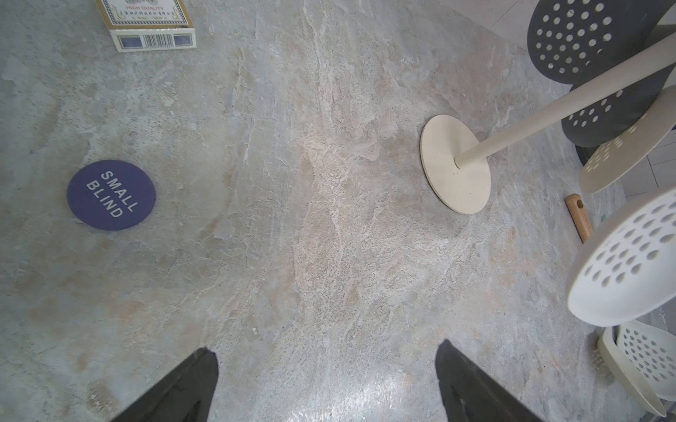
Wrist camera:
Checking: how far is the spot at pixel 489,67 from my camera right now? 0.434 metres.
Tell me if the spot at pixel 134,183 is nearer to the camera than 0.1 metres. No.
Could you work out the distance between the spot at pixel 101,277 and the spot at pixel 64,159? 0.079 metres.
